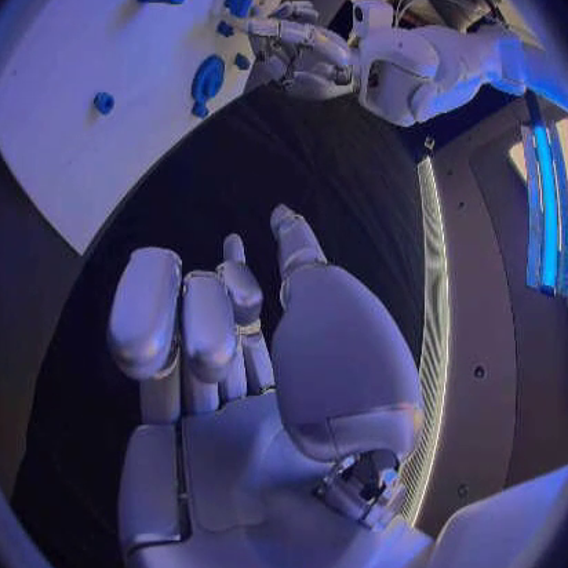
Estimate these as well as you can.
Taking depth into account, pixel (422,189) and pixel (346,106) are 1.375 m apart.
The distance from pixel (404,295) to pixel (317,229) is 0.786 m.
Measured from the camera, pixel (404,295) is 1.117 m away.
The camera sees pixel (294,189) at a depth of 0.780 m.
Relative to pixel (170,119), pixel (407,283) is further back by 0.983 m.
